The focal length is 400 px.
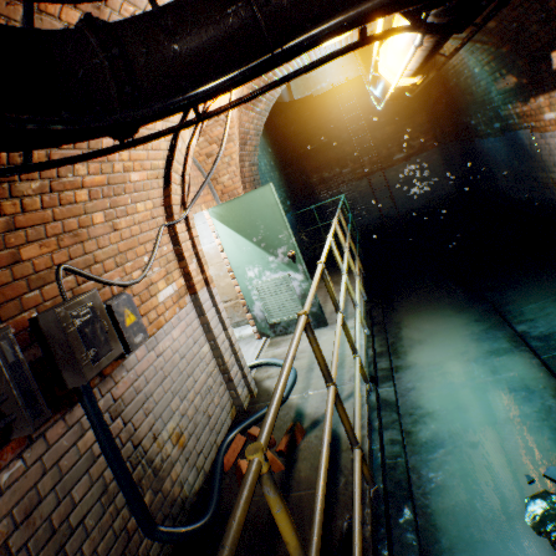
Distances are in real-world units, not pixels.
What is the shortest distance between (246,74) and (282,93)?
17.1 meters

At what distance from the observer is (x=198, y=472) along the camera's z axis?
3.48 m

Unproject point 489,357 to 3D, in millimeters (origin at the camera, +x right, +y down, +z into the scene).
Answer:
(2647, 963, 5519)

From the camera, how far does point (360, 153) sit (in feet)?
37.4

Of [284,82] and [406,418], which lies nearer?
[284,82]

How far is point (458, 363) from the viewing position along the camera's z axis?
5633 millimetres

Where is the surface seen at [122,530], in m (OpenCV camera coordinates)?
(-0.98, 1.54, 2.57)

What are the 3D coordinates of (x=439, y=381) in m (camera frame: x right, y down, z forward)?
(1.99, 1.25, 5.42)

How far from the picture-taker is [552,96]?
527 centimetres

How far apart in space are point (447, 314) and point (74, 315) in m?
6.23

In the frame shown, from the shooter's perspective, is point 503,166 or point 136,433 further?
point 503,166

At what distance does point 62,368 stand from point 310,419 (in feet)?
7.49

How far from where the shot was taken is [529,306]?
238 inches

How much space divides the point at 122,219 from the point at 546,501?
3.96 m

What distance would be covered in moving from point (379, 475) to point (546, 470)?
1.33m

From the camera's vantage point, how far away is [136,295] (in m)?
3.24

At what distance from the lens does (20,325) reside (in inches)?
84.6

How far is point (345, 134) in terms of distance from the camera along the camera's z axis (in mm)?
11323

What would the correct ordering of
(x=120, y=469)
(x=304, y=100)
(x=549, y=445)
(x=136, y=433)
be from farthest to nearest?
1. (x=304, y=100)
2. (x=549, y=445)
3. (x=136, y=433)
4. (x=120, y=469)

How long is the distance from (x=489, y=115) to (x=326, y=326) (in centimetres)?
563

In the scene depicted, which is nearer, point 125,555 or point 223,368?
point 125,555

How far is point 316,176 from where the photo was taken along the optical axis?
1181 cm

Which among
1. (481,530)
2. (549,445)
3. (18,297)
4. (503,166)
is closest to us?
(18,297)
